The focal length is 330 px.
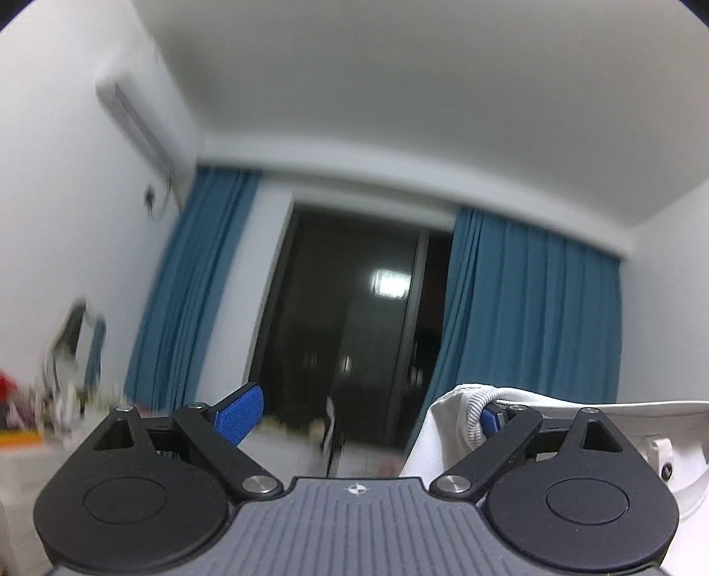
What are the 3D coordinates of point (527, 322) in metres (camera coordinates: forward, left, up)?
(1.798, -1.019, -0.077)

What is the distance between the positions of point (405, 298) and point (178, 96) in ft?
6.338

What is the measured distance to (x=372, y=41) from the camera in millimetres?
1152

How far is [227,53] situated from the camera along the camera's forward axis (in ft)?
4.138

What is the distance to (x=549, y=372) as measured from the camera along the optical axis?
1.740 meters

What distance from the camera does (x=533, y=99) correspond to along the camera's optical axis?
1.226 meters

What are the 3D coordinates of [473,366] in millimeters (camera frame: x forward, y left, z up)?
(1751, -642, -316)

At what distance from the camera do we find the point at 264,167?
1930 mm

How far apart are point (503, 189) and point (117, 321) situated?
2447 millimetres

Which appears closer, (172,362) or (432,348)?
(172,362)

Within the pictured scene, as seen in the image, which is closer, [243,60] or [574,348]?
[243,60]

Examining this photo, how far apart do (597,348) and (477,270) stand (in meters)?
1.000

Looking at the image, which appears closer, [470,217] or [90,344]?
[90,344]

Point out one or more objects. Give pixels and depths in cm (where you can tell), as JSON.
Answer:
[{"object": "white garment", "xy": [448, 426]}, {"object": "cluttered dressing table", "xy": [27, 426]}, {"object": "air conditioner", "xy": [133, 115], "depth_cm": 121.0}, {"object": "dark window", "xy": [350, 319]}]

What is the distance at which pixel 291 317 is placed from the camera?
1.976 meters

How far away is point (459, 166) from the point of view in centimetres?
186.5

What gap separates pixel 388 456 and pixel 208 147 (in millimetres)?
2304

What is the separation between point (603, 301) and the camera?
180.7 centimetres
